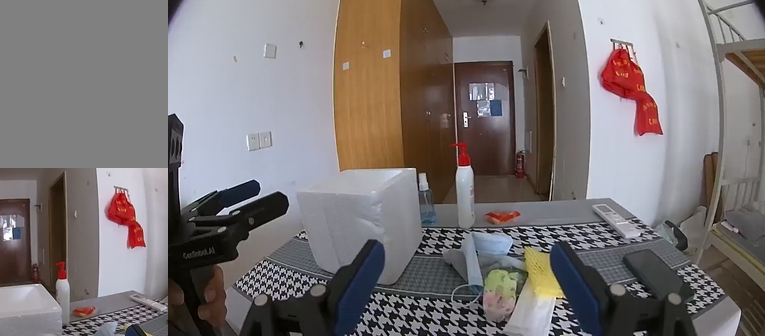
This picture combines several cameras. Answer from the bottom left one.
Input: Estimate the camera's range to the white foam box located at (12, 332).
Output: 0.21 m.
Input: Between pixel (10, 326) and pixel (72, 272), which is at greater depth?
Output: Pixel (72, 272).
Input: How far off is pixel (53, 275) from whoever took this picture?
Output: 3.01 m.
